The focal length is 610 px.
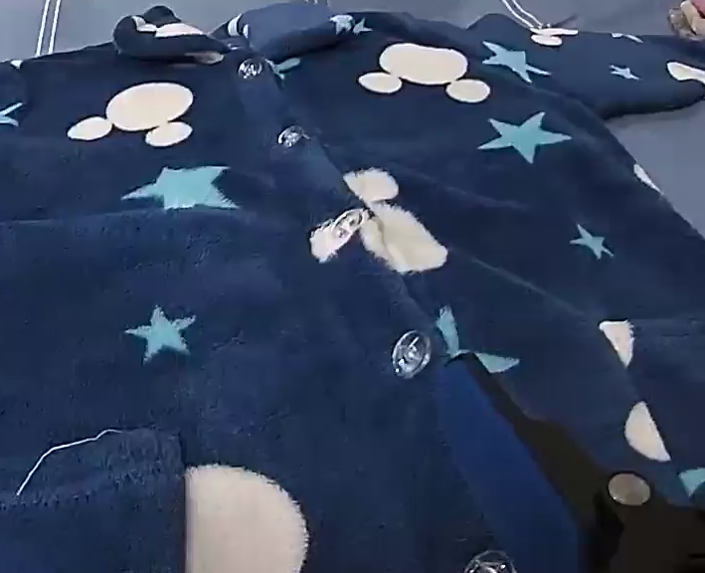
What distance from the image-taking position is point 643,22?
2.287ft

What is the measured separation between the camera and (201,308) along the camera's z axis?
0.236 m

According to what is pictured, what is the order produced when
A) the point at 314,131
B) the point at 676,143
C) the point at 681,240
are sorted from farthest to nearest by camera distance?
the point at 676,143
the point at 314,131
the point at 681,240

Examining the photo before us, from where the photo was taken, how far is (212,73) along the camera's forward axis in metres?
0.385

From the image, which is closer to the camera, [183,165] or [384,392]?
[384,392]

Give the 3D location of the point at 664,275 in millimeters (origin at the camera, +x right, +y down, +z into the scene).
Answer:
(156, 1, 273)

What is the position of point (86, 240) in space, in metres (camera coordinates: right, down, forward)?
(-0.117, -0.019, 0.251)

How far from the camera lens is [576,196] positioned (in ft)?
1.018

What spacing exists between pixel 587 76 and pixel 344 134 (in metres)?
0.206

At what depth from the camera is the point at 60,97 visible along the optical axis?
0.358 metres

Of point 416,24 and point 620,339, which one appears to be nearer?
point 620,339

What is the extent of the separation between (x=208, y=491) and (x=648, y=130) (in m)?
0.366

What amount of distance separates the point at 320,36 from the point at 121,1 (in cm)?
33.5

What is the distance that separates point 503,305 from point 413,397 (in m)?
0.063

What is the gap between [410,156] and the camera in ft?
1.094

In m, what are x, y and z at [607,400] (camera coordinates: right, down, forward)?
(0.099, 0.045, 0.216)

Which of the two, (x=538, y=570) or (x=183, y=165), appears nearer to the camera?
(x=538, y=570)

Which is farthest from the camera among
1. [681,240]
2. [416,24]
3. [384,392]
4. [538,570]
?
[416,24]

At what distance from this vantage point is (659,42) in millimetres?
489

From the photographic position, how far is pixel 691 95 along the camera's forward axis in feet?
1.353

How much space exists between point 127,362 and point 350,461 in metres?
0.089

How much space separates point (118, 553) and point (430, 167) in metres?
0.243

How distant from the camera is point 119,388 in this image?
206 mm
